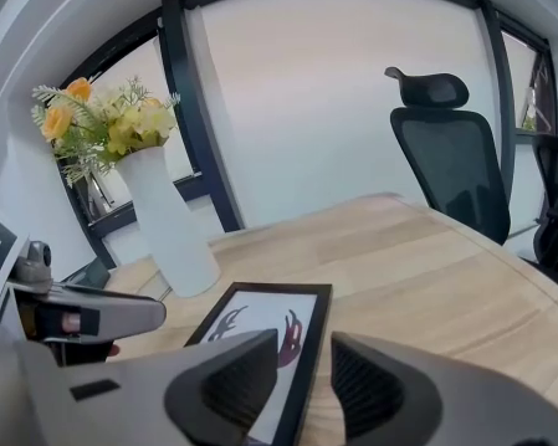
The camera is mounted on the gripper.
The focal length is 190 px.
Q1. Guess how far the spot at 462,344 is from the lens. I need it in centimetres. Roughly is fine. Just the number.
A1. 9

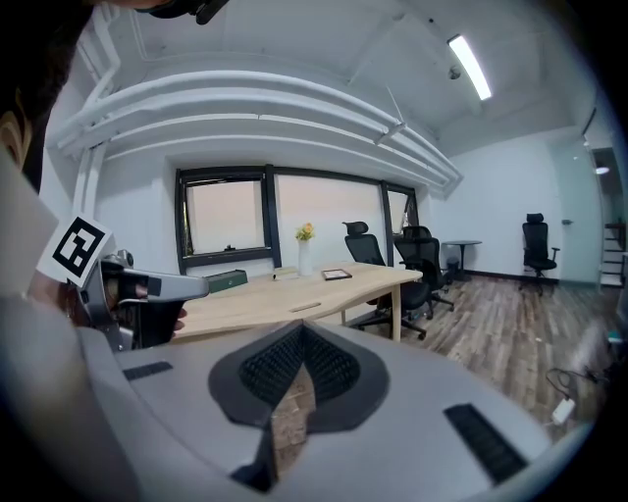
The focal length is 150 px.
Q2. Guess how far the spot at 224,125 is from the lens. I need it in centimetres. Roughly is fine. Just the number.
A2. 88

